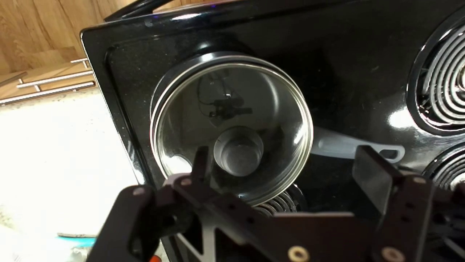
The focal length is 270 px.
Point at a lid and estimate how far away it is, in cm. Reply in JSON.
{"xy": [234, 110], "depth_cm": 40.2}
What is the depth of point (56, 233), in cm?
51.7
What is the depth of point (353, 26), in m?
0.391
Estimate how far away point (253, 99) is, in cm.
39.7
